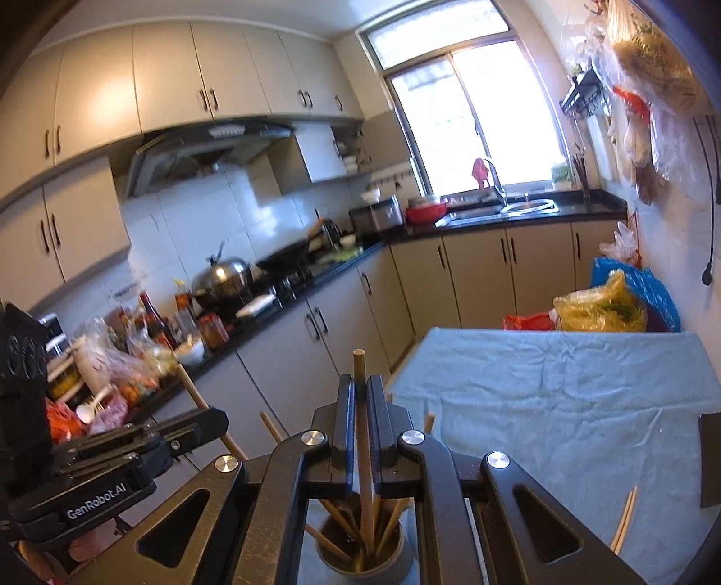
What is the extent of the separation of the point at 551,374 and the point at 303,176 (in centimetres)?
161.5

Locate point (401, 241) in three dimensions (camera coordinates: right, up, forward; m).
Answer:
(0.278, 0.422, 1.627)

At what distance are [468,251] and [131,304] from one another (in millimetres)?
1762

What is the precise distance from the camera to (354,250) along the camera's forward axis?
155.7 cm

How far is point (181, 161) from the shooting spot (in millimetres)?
941

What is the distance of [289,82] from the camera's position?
123.2 cm

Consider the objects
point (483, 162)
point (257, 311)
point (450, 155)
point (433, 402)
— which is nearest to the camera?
point (433, 402)

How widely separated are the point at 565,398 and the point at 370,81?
7.647 feet

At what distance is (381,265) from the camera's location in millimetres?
1622

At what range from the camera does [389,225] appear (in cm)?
160.5

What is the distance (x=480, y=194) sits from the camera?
5.719 ft

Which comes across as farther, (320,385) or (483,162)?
(483,162)

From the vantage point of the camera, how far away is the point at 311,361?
1.197 metres

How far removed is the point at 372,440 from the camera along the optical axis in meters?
0.080

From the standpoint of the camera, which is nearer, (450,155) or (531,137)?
(531,137)

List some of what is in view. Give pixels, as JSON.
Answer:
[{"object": "dark flat slab", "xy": [710, 459]}]

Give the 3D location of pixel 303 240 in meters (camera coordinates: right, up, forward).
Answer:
(-0.258, 0.352, 1.333)

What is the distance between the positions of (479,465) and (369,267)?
58.80 inches
